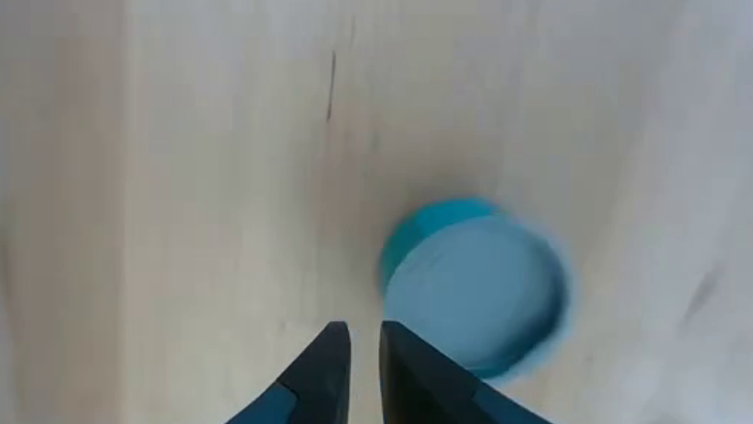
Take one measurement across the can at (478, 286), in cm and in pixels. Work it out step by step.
True size ≈ 7.2 cm
Opposite edges: (392, 232), (553, 333)
Size in pixels = √((553 − 392)² + (333 − 232)²) = 190 px
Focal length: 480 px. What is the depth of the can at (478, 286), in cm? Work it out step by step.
Distance from the camera = focal length × true size / size in pixels = 480 × 7.2 / 190 = 18.2 cm
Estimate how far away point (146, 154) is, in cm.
17.8
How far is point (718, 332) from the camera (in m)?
0.198
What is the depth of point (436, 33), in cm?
16.2
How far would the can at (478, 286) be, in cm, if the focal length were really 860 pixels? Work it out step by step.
Distance from the camera = focal length × true size / size in pixels = 860 × 7.2 / 190 = 32.6 cm
